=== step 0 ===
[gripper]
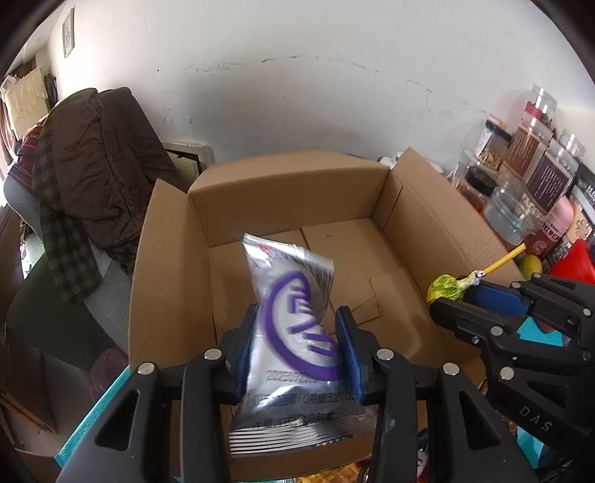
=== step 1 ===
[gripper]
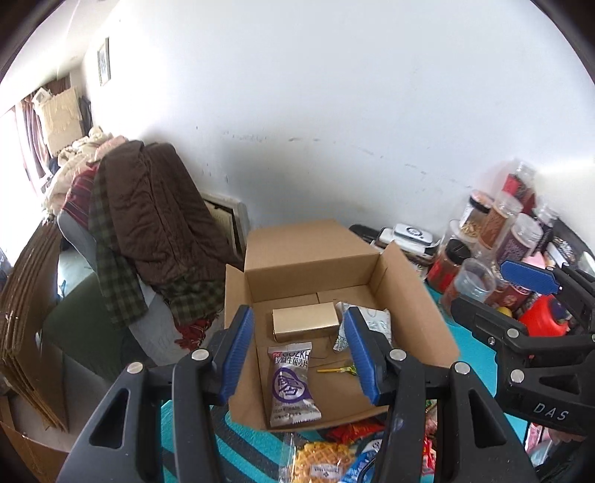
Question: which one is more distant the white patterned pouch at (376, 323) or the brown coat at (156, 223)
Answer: The brown coat.

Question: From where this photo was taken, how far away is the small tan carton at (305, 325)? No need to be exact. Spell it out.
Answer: Thirty-three centimetres.

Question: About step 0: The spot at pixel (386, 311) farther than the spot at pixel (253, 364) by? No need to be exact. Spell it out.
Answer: Fifteen centimetres.

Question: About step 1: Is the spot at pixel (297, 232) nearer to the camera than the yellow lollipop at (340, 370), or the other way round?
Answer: The yellow lollipop at (340, 370).

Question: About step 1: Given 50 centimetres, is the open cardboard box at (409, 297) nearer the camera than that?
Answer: Yes.

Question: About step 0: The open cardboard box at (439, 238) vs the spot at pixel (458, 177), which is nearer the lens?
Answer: The open cardboard box at (439, 238).

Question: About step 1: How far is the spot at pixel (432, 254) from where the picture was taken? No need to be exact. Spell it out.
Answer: Forty-five centimetres.

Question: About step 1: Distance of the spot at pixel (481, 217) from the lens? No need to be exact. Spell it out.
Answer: Thirty-five centimetres.

